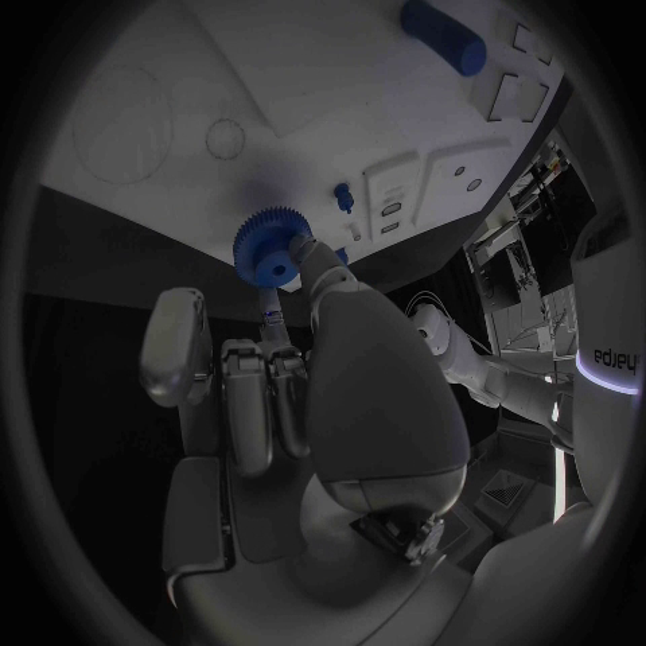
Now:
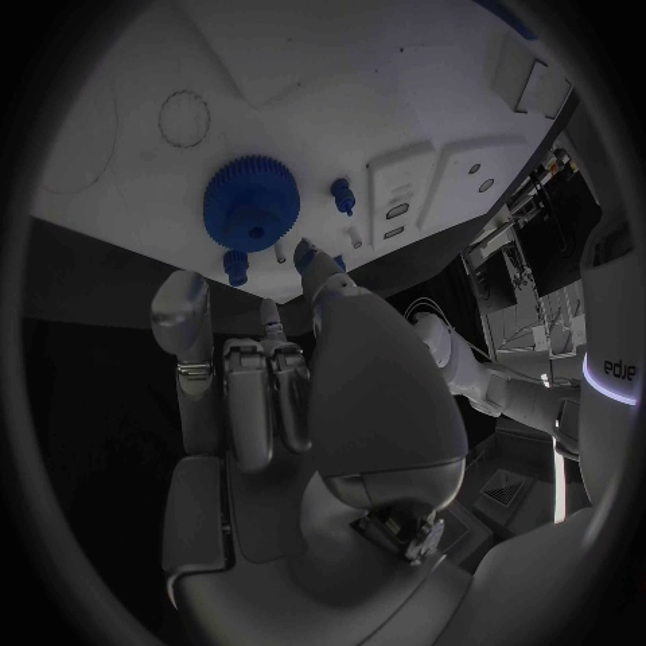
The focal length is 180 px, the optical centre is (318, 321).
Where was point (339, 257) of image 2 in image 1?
[342, 250]
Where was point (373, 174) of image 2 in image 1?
[368, 179]
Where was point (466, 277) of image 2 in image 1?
[470, 275]
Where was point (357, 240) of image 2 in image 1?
[357, 234]
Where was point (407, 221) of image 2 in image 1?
[401, 217]
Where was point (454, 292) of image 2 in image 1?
[457, 289]
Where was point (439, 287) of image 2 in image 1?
[443, 284]
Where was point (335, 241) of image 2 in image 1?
[338, 235]
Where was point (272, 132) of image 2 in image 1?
[289, 150]
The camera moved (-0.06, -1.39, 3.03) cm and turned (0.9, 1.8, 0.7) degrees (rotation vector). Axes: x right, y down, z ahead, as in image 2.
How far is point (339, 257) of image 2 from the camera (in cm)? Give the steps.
Same point in image 1: (342, 250)
Lens distortion: too large to triangulate
Estimated depth ≈ 21.5 cm
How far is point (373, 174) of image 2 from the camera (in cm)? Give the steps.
Same point in image 1: (368, 179)
Lens distortion: too large to triangulate
Estimated depth ≈ 10.4 cm
